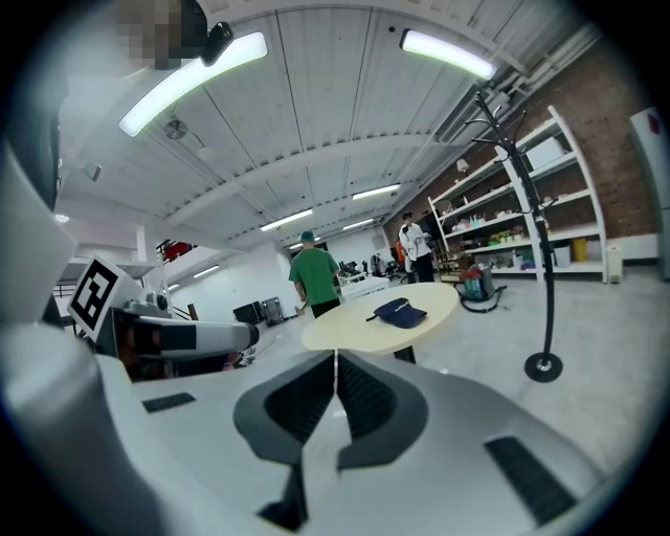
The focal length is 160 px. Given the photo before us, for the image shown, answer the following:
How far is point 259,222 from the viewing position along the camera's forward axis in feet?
12.310

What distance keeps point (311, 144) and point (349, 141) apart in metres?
0.589

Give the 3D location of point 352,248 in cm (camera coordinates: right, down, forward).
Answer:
(55.9, -78.8, 532.1)

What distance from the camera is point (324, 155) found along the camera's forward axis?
2.026 meters

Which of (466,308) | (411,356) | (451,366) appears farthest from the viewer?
(466,308)

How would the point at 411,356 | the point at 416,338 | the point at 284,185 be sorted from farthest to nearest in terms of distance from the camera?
the point at 284,185 → the point at 411,356 → the point at 416,338

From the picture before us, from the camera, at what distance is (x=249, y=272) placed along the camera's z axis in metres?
5.072

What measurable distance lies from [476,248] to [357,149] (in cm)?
275.1

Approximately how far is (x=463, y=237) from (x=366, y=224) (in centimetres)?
312.4

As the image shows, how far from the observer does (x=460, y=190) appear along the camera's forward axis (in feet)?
8.120

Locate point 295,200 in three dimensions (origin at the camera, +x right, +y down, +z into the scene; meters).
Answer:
(-0.914, -1.629, 3.372)

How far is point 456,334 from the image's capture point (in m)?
1.387

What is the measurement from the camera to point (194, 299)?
483.3 centimetres

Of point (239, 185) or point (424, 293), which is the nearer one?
point (424, 293)

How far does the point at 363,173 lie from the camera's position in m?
3.108

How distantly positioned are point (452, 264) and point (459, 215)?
116.7cm

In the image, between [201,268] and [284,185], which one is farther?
[201,268]

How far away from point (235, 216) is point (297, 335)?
9.643 feet

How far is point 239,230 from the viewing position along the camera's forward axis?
3.700 meters

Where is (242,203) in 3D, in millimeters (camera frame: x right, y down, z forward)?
(-1805, -1319, 2662)

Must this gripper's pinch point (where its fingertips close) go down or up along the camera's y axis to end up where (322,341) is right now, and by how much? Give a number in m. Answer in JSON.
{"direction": "down", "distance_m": 0.291}

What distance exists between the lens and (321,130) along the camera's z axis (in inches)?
65.96

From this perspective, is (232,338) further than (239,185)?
No

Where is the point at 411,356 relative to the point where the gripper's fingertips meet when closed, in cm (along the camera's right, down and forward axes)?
(47.9, 47.2, 75.3)

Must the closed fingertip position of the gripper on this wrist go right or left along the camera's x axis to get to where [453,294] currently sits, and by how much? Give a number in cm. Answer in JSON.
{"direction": "right", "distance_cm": 61.6}

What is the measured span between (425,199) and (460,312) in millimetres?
3648

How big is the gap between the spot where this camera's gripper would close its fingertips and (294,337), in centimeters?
352.2
